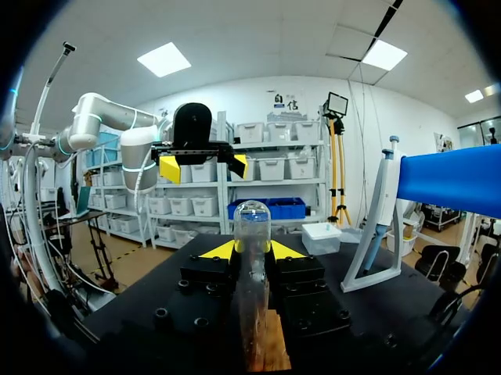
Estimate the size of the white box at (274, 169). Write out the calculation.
Physical size ≈ 24.3 cm
Opposite edges: (260, 169), (283, 169)
Apparent size = 283 - 260 = 23 px
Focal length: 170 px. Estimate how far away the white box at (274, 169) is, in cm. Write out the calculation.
Distance = focal length * physical size / apparent size = 170 * 24.3 / 23 = 179.6 cm
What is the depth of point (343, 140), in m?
2.161
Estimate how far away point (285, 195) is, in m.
2.309
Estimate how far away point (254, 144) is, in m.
1.778
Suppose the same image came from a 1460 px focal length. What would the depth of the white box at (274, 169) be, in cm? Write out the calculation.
Distance = focal length * physical size / apparent size = 1460 * 24.3 / 23 = 1542.5 cm
